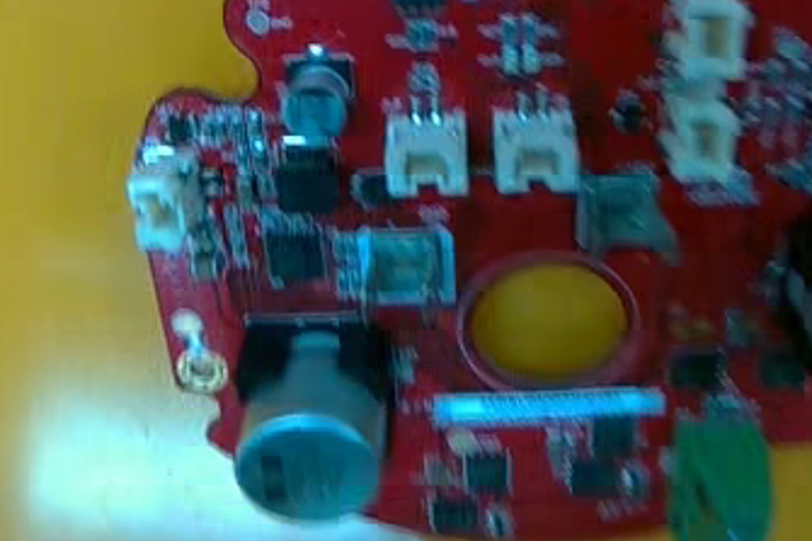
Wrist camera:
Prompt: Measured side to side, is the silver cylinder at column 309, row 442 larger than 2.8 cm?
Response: no

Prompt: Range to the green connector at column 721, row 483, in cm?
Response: 11.1 cm

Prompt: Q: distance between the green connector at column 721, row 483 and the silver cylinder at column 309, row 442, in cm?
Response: 4.9 cm

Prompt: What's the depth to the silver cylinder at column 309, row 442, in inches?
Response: 3.9 in

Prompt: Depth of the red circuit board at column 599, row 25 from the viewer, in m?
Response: 0.094 m

